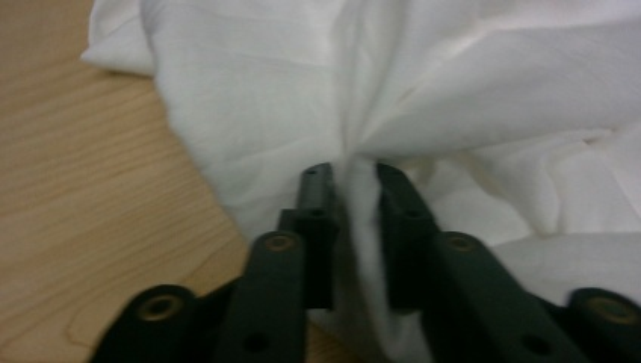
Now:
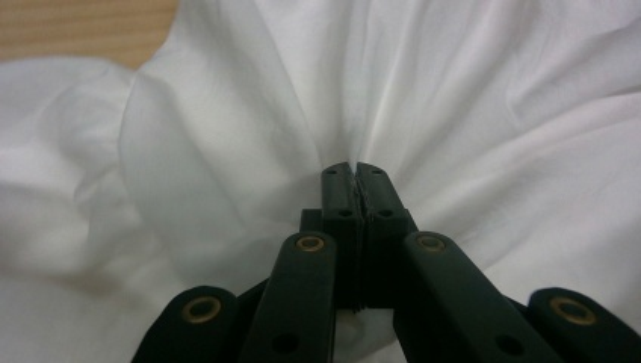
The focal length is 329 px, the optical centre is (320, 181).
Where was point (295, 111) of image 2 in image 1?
[254, 122]
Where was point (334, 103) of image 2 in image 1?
[291, 108]
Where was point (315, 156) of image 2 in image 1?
[275, 163]
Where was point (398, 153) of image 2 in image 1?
[355, 149]
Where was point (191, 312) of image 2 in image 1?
on the gripper
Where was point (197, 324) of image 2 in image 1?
on the gripper
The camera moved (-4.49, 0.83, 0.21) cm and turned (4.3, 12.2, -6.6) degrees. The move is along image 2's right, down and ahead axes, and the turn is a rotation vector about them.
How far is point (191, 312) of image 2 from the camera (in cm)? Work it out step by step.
In image 1: it moves with the camera, so can't triangulate
Depth by eye ≈ 5.8 cm
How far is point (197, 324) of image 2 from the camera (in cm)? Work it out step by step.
In image 1: it moves with the camera, so can't triangulate
Depth by eye ≈ 5.5 cm
